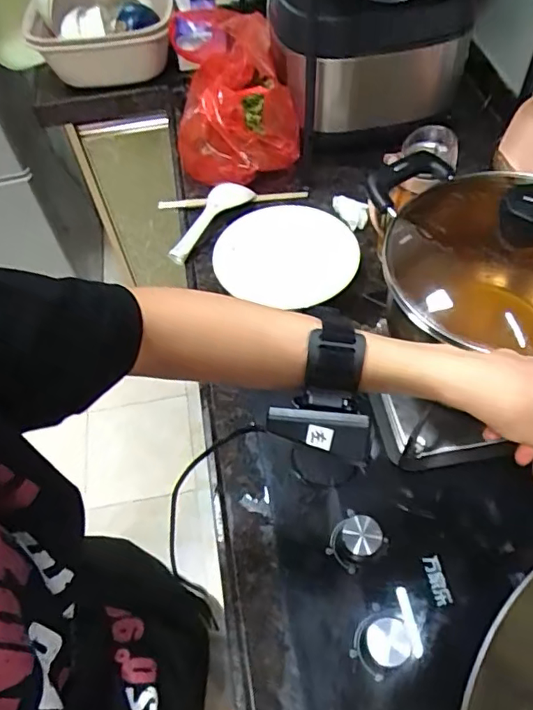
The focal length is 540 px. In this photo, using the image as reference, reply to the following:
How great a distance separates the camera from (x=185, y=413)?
1480mm

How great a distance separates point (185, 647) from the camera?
47.3cm

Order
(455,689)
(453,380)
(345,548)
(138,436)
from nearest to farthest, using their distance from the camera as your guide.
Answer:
(453,380) < (455,689) < (345,548) < (138,436)

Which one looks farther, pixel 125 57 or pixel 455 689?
pixel 125 57

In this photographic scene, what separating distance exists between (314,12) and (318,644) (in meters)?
0.742

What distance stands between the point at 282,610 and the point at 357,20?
687 mm

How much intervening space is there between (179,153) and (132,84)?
25.2cm

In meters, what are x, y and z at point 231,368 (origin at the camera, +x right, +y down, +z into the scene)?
(-0.022, 0.009, 0.349)

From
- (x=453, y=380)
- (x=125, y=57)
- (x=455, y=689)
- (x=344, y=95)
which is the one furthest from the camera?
(x=125, y=57)

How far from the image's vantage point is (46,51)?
995mm

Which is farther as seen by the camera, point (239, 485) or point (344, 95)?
point (344, 95)

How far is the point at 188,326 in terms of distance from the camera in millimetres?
341

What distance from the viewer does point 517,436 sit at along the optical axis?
347mm

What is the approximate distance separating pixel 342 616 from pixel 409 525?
0.113m

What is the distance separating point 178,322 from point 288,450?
30.1 cm

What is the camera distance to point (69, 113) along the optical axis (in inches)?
41.74

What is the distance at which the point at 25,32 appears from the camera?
3.247 ft

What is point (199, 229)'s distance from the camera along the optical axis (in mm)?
824

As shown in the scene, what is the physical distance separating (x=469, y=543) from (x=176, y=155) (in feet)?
2.446

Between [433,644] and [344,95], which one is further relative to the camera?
[344,95]

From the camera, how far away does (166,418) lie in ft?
4.784

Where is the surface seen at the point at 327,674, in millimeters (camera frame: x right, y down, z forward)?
(55, 290, 488)

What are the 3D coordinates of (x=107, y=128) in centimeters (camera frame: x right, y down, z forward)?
(-31.8, -45.2, 107.4)
